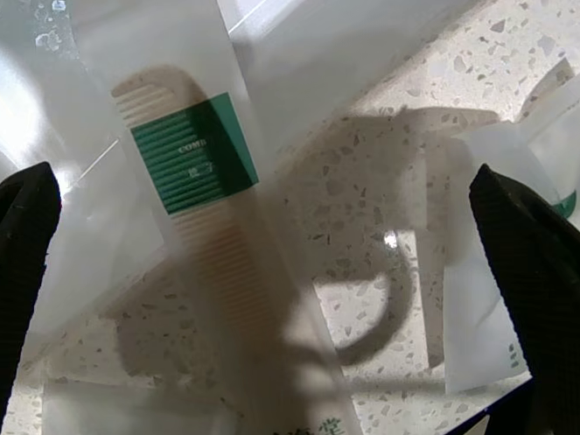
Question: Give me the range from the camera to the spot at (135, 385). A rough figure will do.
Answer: 19 centimeters

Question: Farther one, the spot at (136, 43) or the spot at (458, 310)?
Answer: The spot at (458, 310)

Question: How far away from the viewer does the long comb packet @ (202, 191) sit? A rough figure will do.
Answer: 16 centimeters

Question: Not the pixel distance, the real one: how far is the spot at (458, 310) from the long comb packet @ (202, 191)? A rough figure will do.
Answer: 9 centimeters

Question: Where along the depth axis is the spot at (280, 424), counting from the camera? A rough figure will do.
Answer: 20 centimeters

